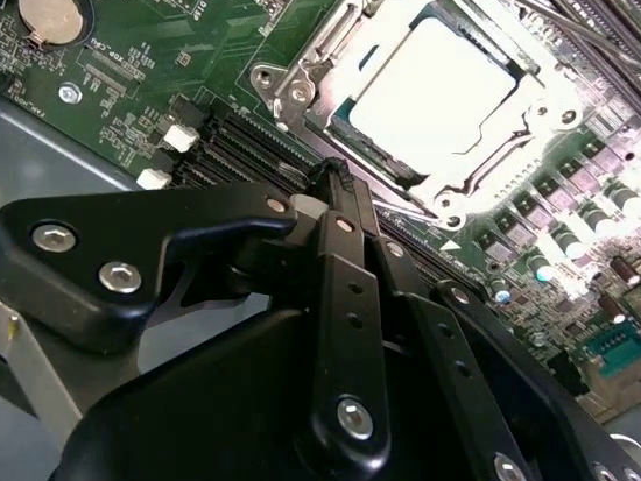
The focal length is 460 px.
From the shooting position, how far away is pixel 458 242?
198 mm

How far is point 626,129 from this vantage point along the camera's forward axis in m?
0.170

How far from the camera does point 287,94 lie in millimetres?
157

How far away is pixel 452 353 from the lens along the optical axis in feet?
0.298

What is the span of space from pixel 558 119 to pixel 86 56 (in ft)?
0.551

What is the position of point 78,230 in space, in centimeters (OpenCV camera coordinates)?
(-4.2, -0.2, 7.8)

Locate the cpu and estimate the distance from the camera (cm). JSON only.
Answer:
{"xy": [432, 93], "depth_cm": 15.4}

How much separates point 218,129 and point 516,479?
0.443 ft

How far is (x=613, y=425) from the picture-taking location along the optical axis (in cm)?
21.5

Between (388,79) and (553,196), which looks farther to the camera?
(553,196)

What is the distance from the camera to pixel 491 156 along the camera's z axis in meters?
0.170

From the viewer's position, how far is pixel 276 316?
0.090 metres

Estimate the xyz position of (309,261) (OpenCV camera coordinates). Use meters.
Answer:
(-0.003, 0.005, 0.110)

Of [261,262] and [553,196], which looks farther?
[553,196]

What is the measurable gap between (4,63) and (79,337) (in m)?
0.136

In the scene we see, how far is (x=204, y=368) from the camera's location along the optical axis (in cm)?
7.1

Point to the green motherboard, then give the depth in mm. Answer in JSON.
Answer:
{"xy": [154, 30], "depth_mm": 149}

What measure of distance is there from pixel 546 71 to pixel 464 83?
0.030m

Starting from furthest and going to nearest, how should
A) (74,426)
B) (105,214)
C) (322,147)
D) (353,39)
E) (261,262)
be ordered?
1. (322,147)
2. (353,39)
3. (261,262)
4. (105,214)
5. (74,426)
